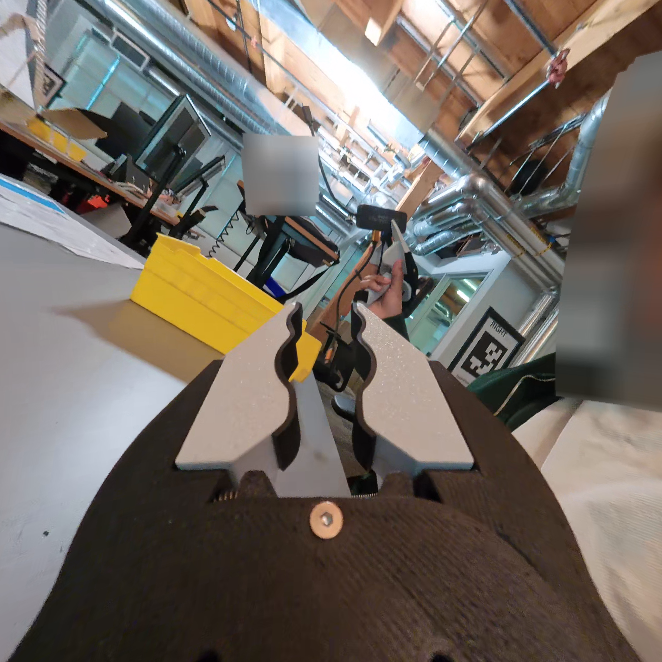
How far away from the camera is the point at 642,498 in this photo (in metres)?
0.23

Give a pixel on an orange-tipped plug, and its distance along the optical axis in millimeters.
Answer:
[374,237], 517 millimeters

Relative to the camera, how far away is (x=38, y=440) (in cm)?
15.1

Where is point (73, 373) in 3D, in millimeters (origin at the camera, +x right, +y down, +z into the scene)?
(-192, 32, 207)

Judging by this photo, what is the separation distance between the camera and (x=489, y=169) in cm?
309.8

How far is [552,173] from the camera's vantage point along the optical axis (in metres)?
2.78

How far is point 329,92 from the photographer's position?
153.23 inches

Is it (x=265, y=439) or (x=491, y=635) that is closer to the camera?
(x=491, y=635)

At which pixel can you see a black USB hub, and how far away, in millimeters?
(381, 217), 491 millimeters

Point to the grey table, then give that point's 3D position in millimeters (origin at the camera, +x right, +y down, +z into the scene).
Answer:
(71,376), at (-191, 33, 205)

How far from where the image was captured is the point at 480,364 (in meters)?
0.98

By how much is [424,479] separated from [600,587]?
0.940ft

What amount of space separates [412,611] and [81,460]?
0.632 feet

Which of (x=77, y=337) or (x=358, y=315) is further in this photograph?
(x=77, y=337)

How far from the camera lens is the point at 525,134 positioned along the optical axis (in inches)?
107.89

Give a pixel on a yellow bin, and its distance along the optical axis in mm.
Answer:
[200, 297], 403 mm

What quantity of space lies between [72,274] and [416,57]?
3719 mm

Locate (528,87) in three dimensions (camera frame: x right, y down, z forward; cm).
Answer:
(145.8, -179.9, 204.8)

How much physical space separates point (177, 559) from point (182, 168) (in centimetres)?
154.1

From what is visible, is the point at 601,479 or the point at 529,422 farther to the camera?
the point at 529,422

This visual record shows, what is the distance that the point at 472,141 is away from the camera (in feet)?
8.28
